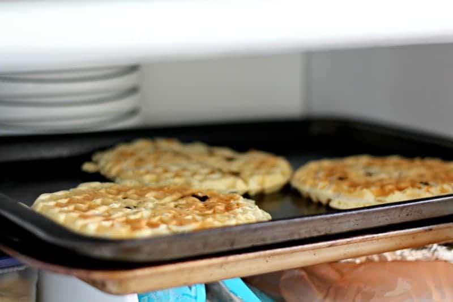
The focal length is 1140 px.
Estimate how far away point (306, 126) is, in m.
0.888
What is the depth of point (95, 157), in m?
0.794
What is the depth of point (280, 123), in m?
0.883
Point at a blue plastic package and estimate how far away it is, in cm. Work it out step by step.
Pixel: (176, 294)
Opposite edges: (138, 297), (205, 292)
Size in pixels = sqrt((205 - 138)^2 + (297 - 292)^2) = 67 px
True size: about 3.6 cm
Depth = focal length * true size / size in pixels = 1140 * 3.6 / 67 = 61.3 cm
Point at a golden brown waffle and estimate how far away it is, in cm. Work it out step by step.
Pixel: (144, 209)
Opposite edges: (33, 208), (269, 216)
Size in pixels = sqrt((269 - 33)^2 + (216 - 208)^2) = 236 px
True size: about 13.1 cm
Depth = focal length * true size / size in pixels = 1140 * 13.1 / 236 = 63.3 cm
